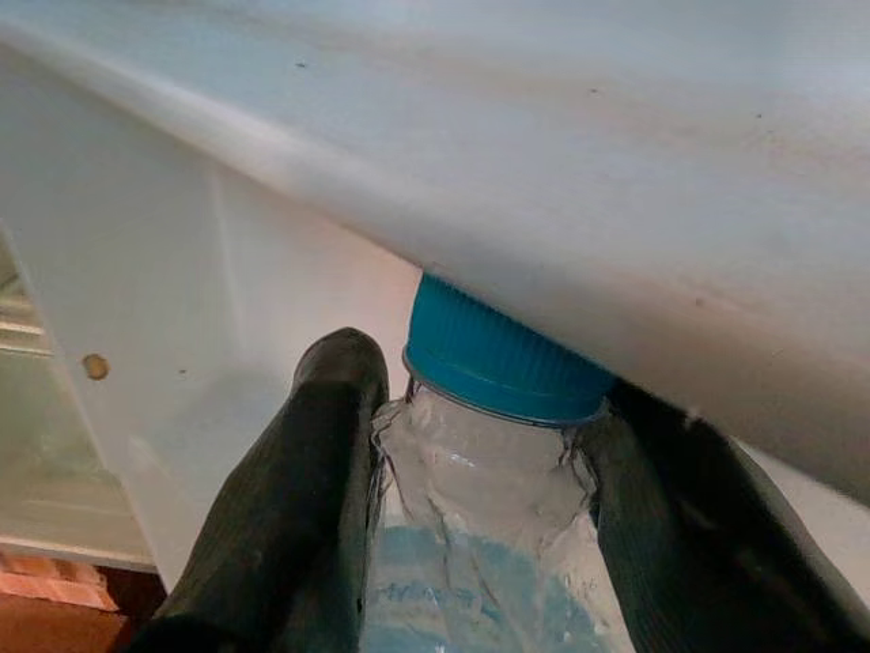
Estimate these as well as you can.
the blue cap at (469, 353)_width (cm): 1.2
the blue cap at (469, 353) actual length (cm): 2.9
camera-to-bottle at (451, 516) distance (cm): 7.9
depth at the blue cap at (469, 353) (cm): 7.1
